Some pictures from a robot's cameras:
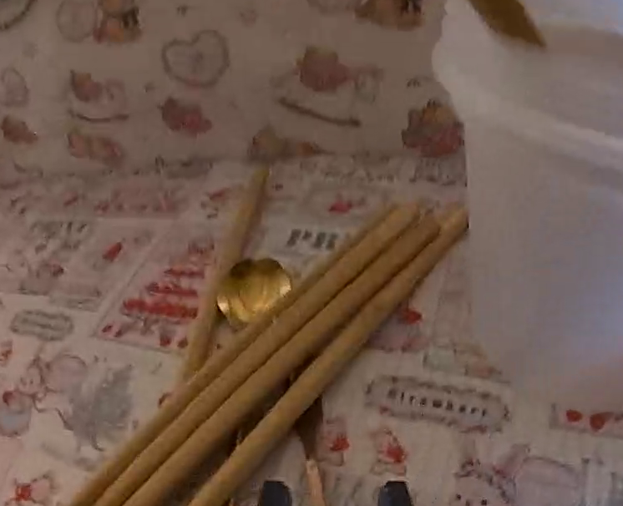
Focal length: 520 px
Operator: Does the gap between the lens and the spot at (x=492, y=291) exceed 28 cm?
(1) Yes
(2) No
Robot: 2
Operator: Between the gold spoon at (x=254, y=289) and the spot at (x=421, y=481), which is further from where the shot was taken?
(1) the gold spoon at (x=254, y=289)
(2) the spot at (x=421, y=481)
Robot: 1
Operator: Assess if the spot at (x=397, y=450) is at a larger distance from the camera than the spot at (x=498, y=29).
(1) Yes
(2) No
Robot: 1
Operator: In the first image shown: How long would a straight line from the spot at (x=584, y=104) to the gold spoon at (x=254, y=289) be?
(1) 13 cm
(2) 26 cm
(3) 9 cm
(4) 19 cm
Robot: 1
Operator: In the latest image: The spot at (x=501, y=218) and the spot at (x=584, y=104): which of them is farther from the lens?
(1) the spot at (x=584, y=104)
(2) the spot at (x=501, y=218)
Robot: 2
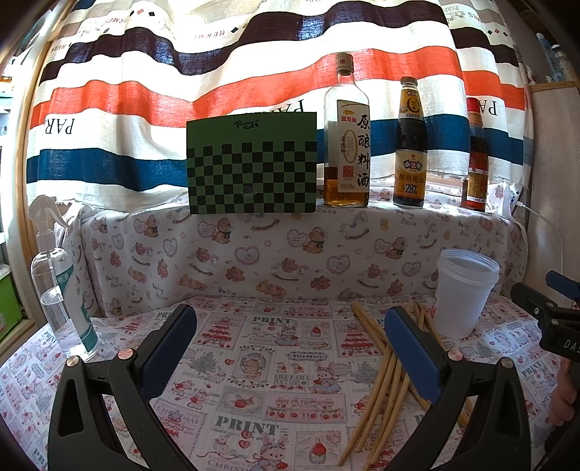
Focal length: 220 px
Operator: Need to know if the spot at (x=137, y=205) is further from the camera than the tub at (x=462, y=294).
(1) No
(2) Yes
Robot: 2
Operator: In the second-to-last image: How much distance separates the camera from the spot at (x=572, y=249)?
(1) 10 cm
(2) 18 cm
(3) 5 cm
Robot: 1
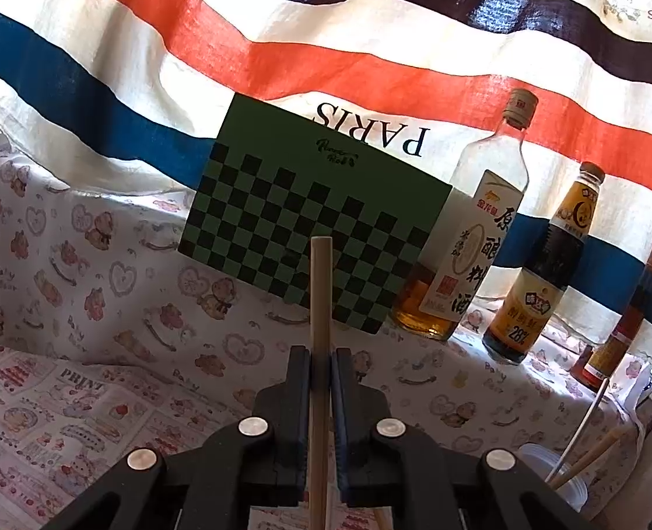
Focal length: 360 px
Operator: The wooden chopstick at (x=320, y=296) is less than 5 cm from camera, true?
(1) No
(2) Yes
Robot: 1
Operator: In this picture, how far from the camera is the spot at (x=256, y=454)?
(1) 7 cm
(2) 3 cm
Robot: 1
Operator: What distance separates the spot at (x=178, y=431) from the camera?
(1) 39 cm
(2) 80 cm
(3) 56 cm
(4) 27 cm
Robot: 4
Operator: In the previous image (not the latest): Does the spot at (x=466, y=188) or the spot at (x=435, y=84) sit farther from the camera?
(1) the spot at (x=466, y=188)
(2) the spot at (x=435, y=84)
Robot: 1
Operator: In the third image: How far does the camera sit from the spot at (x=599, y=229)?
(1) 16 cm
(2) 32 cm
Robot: 2
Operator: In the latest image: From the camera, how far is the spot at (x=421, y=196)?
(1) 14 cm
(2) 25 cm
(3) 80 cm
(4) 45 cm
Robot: 2
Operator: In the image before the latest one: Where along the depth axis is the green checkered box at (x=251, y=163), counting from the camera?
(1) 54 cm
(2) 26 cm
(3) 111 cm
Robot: 2
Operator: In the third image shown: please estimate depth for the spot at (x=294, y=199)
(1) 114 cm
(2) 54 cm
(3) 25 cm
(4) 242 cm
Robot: 3
